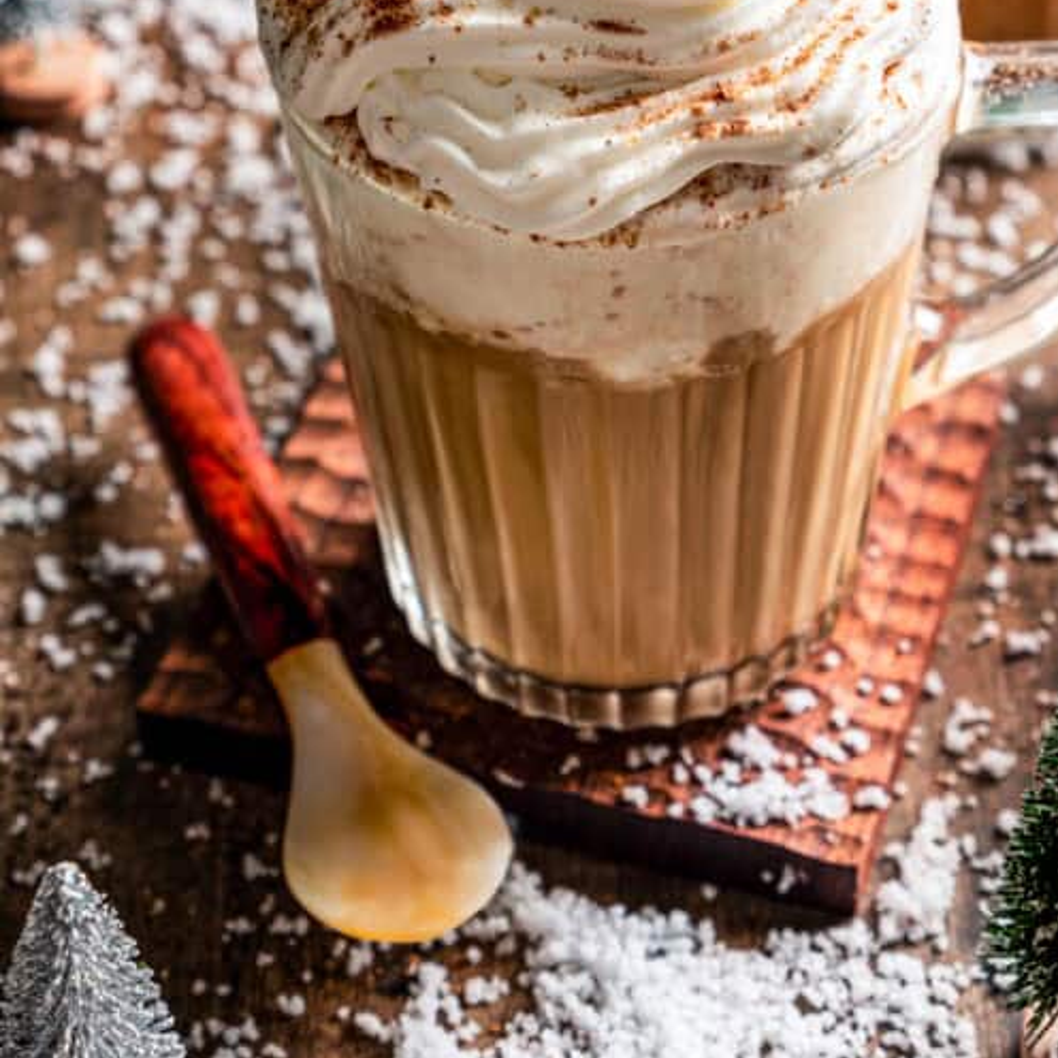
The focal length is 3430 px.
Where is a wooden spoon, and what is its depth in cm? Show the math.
Pixel: (342, 751)
Opposite edges: (154, 325), (436, 935)
Size in the image = √((436 − 154)² + (935 − 325)²) = 672 px
Actual size ≈ 9.8 cm
Depth = focal length × actual size ÷ size in the image = 3430 × 9.8 ÷ 672 = 50.0 cm
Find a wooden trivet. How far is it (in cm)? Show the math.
Pixel: (626, 766)
Opposite edges: (152, 683), (926, 670)
Size in the image = √((926 − 152)² + (683 − 670)²) = 774 px
Actual size ≈ 11.4 cm
Depth = focal length × actual size ÷ size in the image = 3430 × 11.4 ÷ 774 = 50.5 cm
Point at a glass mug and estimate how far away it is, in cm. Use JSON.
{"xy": [683, 395], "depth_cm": 45.4}
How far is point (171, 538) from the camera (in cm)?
54.2
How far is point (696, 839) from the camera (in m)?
0.490
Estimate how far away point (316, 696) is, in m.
0.502
